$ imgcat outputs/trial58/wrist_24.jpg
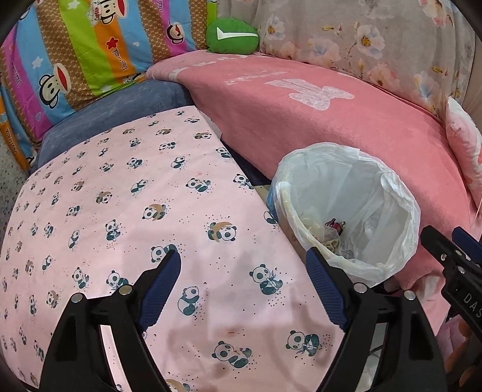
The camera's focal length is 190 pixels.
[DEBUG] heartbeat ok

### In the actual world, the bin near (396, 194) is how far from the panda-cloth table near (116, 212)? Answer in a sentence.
It's about 469 mm.

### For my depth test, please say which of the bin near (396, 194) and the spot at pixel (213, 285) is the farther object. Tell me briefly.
the bin near (396, 194)

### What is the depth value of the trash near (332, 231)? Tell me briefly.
422 mm or so.

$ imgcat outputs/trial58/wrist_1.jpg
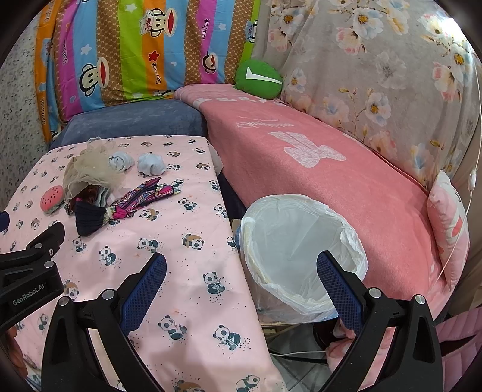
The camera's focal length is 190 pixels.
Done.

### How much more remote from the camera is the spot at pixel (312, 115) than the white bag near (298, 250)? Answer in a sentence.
That's about 596 mm.

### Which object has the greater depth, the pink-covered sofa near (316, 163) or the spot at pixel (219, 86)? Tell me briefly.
The spot at pixel (219, 86).

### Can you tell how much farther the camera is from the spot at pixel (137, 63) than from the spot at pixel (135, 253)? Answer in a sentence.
It's 445 mm deeper.

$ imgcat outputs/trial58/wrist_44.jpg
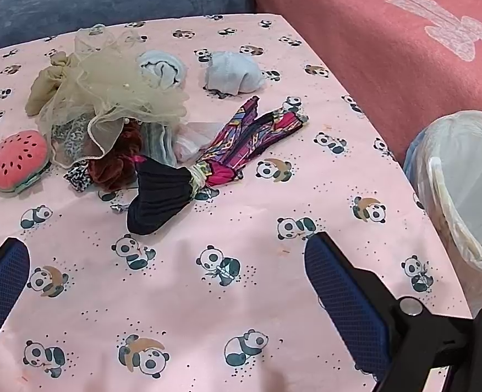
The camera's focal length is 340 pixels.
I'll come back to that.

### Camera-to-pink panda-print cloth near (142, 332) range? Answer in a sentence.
The camera is 230 mm from the pink panda-print cloth near (142, 332).

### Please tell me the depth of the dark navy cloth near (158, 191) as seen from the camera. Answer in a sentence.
It's roughly 253 mm from the lens.

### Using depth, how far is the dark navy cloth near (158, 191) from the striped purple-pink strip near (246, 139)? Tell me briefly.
Roughly 110 mm in a straight line.

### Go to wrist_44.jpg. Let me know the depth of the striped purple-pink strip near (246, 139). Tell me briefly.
Approximately 323 mm.

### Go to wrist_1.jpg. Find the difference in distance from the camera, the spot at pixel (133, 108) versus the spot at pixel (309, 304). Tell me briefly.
574 mm, approximately.

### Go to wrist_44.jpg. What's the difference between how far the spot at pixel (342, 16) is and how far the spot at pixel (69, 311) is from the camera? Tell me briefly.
About 332 mm.

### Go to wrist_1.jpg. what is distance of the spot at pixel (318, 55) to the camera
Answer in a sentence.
That's 800 mm.

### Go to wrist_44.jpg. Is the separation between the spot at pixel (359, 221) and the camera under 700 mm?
yes

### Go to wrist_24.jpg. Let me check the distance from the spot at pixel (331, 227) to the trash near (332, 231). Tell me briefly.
Around 13 mm, point to point.

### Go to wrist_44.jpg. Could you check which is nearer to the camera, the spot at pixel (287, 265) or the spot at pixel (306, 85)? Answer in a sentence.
That's the spot at pixel (287, 265).

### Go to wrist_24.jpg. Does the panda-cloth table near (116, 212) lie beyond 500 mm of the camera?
no

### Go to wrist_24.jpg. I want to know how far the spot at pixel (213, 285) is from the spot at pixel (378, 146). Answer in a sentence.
That's roughly 391 mm.

